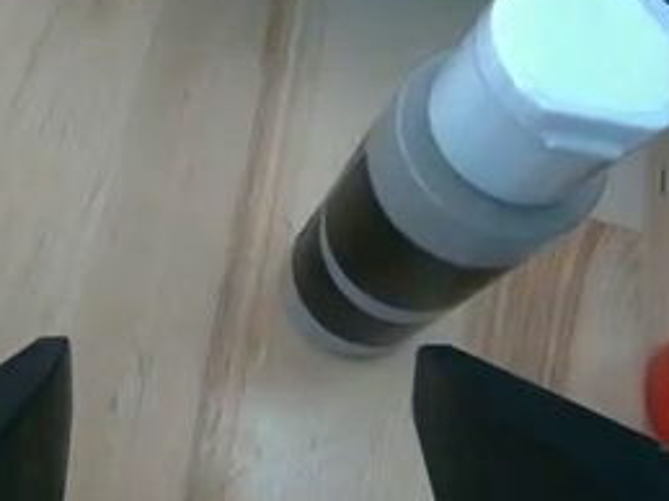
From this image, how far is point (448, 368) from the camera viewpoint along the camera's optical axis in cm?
10.2

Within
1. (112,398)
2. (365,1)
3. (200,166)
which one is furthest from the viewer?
(365,1)

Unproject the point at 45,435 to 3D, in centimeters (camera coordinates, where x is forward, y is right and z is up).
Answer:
(8.7, -3.1, -2.0)

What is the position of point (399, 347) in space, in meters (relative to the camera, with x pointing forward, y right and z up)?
(0.198, 0.014, -0.022)

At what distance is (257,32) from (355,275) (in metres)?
0.090

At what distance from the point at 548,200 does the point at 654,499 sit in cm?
5.5

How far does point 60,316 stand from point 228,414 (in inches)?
1.67

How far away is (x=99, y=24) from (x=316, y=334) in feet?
0.313

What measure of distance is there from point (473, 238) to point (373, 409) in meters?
0.074

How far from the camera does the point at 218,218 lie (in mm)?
196

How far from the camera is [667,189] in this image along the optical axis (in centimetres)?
23.5

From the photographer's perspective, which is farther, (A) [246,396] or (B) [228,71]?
(B) [228,71]

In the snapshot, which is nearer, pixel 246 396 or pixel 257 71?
pixel 246 396

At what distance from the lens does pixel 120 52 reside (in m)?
0.204

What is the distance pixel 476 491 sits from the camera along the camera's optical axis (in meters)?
0.094

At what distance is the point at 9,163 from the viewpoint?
7.30 inches

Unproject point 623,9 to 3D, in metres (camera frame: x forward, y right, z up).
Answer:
(0.113, 0.035, 0.030)

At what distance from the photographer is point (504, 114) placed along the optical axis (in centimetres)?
10.8

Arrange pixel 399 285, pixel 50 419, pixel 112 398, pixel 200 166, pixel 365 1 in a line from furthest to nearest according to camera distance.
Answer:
1. pixel 365 1
2. pixel 200 166
3. pixel 112 398
4. pixel 399 285
5. pixel 50 419

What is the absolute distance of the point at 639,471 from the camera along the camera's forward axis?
0.077 meters

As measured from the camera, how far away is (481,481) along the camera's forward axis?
0.093 metres

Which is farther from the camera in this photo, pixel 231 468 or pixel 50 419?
pixel 231 468

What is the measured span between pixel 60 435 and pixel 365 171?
2.65 inches
